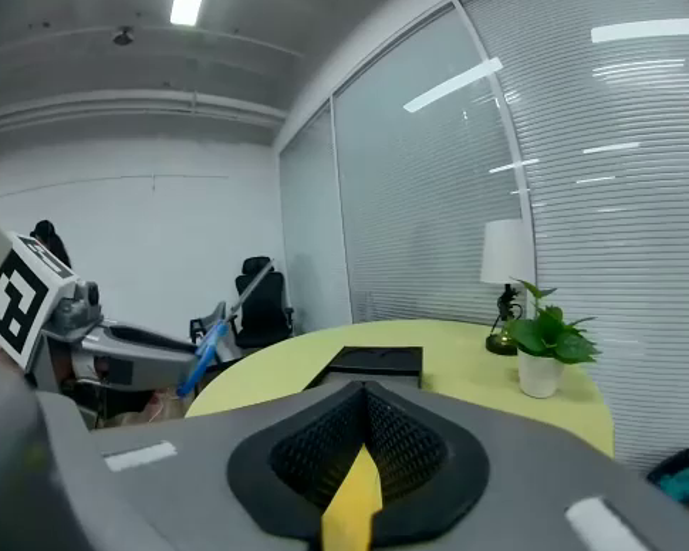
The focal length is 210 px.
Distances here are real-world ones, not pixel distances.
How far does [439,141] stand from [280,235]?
6.441 feet

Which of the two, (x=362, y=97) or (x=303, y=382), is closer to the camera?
(x=303, y=382)

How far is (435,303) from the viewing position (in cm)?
96.0

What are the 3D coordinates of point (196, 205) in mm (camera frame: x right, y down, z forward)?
(-1589, -738, 2019)

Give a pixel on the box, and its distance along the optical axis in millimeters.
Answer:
[372, 364], 433 millimeters

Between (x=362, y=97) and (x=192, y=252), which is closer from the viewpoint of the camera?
(x=362, y=97)

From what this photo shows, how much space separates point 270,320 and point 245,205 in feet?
4.34

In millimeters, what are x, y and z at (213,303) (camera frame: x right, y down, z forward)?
(-1395, 295, 2124)

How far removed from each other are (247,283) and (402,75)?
2.21 metres

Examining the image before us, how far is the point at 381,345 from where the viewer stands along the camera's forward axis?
2.344ft

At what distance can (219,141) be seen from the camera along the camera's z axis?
83.04 inches

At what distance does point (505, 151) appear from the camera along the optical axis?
0.62 metres

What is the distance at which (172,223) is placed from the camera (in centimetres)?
188.8

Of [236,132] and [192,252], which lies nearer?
[192,252]

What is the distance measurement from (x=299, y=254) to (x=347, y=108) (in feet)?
4.34

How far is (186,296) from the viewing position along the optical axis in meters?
1.97

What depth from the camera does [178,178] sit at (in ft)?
6.20

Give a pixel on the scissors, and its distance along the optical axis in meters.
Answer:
(209, 351), 0.175 meters

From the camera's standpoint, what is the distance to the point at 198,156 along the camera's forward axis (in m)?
1.99
